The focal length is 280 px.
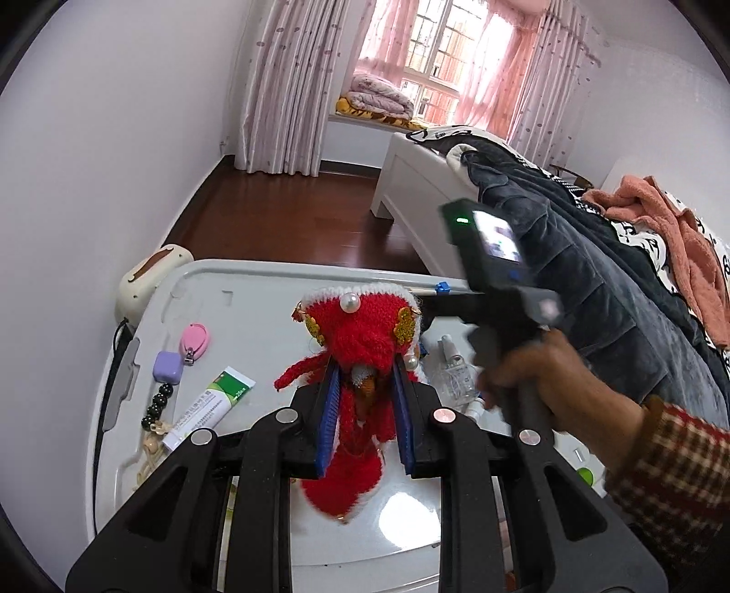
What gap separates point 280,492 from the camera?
0.050 meters

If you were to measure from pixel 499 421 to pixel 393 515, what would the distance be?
0.175 metres

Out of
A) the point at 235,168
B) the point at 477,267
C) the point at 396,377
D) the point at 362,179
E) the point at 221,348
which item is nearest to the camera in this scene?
the point at 396,377

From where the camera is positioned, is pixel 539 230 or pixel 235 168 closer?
pixel 539 230

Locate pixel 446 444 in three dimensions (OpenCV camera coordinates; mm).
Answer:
(22, 41, 68)

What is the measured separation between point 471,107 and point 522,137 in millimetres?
745

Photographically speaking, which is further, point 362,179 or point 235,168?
point 362,179

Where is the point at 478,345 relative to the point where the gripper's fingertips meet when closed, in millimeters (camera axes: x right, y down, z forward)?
(97, 7, 99)

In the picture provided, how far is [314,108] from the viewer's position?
142.3 centimetres

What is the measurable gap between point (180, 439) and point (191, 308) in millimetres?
181

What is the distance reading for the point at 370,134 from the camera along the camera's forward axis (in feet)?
5.748

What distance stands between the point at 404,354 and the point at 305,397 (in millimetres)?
46

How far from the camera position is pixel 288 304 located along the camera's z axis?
14.11 inches

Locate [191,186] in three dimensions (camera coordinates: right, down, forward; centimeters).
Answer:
(-79.2, -49.8, 102.2)

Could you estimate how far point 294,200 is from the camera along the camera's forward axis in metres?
1.457

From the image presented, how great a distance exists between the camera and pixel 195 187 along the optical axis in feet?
3.528

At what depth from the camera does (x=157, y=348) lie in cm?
24.6

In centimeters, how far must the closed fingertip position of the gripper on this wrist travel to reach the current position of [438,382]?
22.1

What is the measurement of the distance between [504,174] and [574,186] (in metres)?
0.526

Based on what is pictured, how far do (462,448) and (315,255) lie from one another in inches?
44.07

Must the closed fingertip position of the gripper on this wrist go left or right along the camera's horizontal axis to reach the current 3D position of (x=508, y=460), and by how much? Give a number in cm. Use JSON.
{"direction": "right", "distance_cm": 4.0}

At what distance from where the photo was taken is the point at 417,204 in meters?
1.064

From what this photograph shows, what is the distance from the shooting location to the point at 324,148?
1734 mm

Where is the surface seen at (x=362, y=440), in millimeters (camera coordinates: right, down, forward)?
(-2, 63, 112)

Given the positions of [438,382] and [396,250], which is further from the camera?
[396,250]

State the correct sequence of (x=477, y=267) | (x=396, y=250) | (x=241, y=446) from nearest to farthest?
(x=241, y=446)
(x=477, y=267)
(x=396, y=250)

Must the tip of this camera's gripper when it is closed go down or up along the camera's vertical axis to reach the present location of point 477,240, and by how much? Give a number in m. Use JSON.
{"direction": "up", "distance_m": 0.078}
